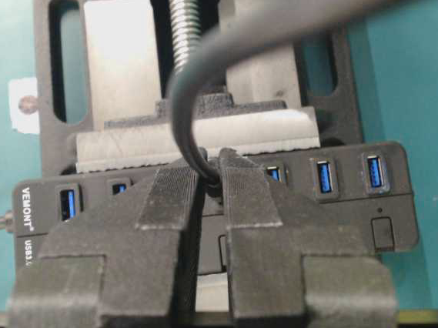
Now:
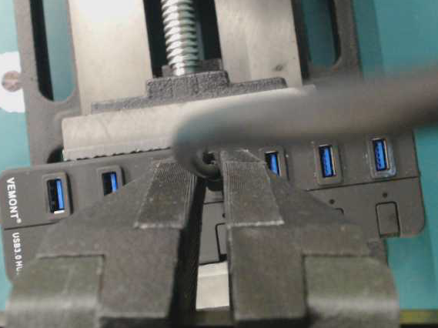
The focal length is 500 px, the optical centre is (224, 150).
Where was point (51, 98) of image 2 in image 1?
[65, 121]
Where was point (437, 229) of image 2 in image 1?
[432, 252]
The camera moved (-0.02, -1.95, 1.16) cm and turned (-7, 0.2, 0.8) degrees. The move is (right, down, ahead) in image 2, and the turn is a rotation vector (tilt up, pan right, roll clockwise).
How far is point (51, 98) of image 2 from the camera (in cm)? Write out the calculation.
Match in image 1: (65, 121)
Lens distortion: small
With the camera's turn undone = (65, 121) rotated by (7, -0.2, -0.8) degrees = (60, 61)
Parallax in y = 61 - 98 = -37 px
Pixels from centre = 61 - 150 = -89 px
Depth = (focal length * move down - pixels from centre * move ahead) / parallax = (500 * (-1.95) - (-89) * 1.16) / (-37) = (-975 - (-103.24)) / (-37) = -871.76 / (-37) = 23.6 cm
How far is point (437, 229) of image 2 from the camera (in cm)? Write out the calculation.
Match in image 1: (432, 252)
Lens distortion: small
With the camera's turn undone = (432, 252) rotated by (7, -0.2, -0.8) degrees = (427, 187)
Parallax in y = 187 - 229 = -42 px
Pixels from centre = 187 - 150 = 37 px
Depth = (focal length * move down - pixels from centre * move ahead) / parallax = (500 * (-1.95) - 37 * 1.16) / (-42) = (-975 - 42.92) / (-42) = -1017.92 / (-42) = 24.2 cm
